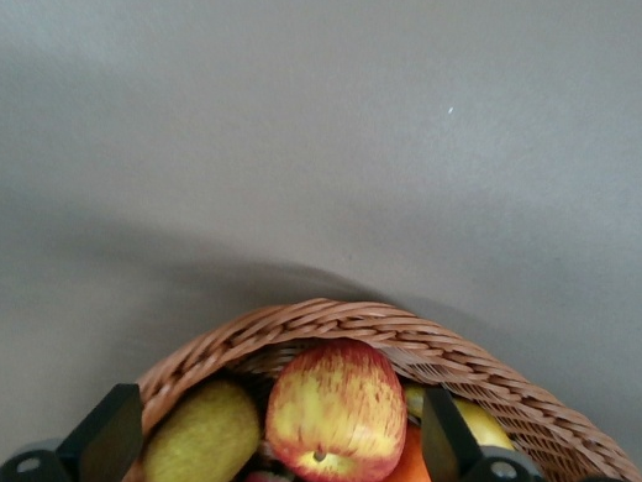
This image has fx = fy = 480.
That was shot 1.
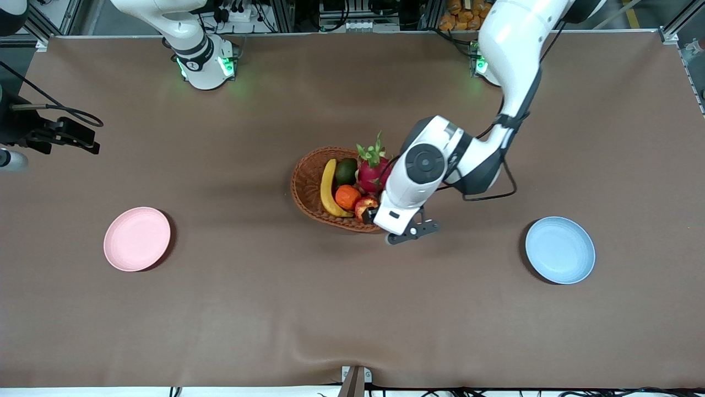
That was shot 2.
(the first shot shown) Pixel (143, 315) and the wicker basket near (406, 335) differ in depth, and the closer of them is the wicker basket near (406, 335).
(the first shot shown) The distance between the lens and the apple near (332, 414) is 0.22 m.
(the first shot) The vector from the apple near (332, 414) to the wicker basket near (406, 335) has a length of 0.05 m.
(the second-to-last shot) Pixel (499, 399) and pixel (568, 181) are 0.13 m apart.
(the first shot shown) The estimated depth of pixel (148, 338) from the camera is 0.29 m.
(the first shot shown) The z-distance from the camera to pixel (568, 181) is 0.29 m.
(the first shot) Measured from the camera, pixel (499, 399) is 0.26 m away.
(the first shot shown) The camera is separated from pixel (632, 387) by 0.32 m.
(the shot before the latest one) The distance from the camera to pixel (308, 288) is 0.29 m.
